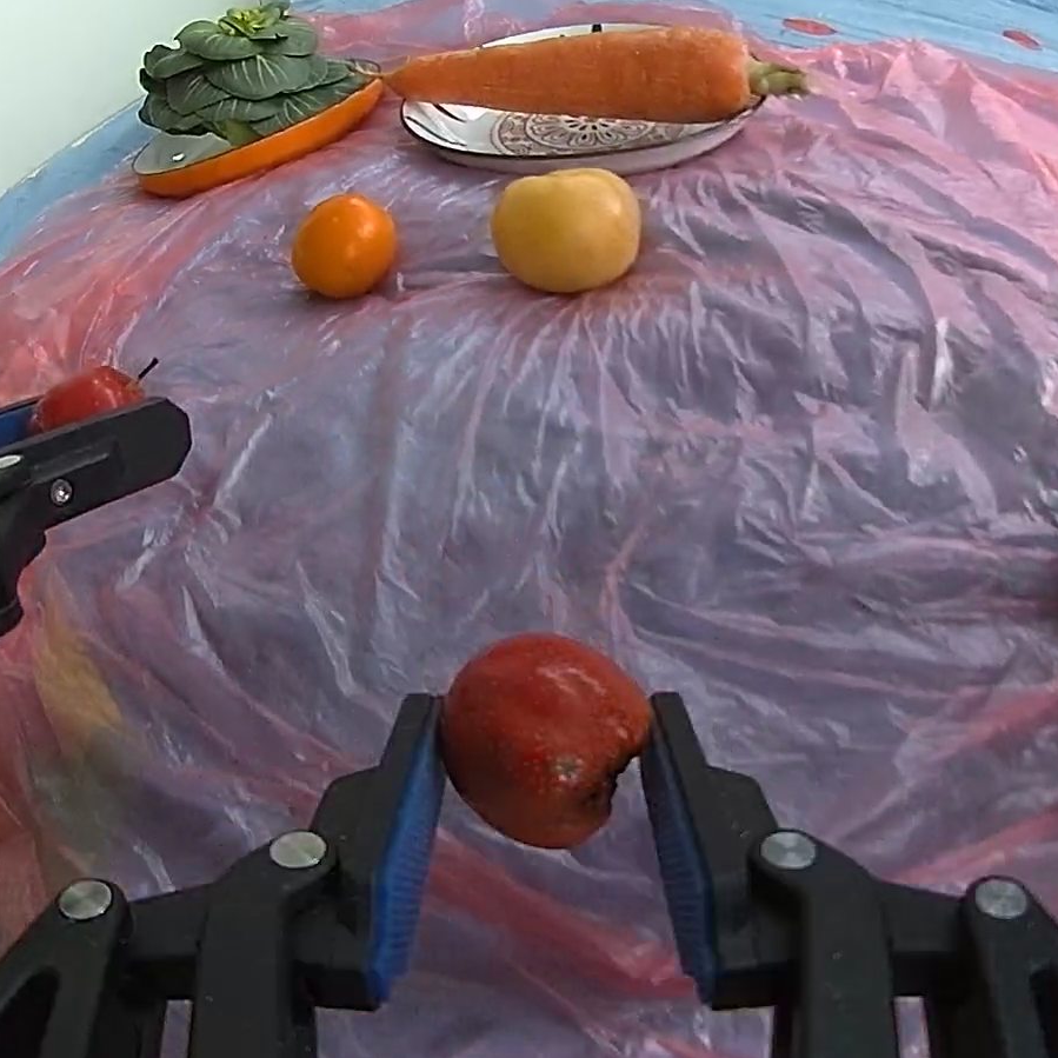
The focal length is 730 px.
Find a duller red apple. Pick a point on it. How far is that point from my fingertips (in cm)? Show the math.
Where the fingertips would meet: at (545, 724), depth ≈ 12.9 cm
Duller red apple: at (543, 734), depth ≈ 10.1 cm
Ahead = object depth - fingertip depth = 10.1 - 12.9 = -2.8 cm
Right of the fingertips ≈ -0.1 cm
Down from the fingertips ≈ -0.7 cm
Total distance = √(ahead² + right² + down²) = √((-2.8)² + (-0.1)² + (-0.7)²) = 2.9 cm
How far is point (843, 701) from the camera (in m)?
0.14
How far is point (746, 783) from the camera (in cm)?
9.3
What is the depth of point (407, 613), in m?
0.17
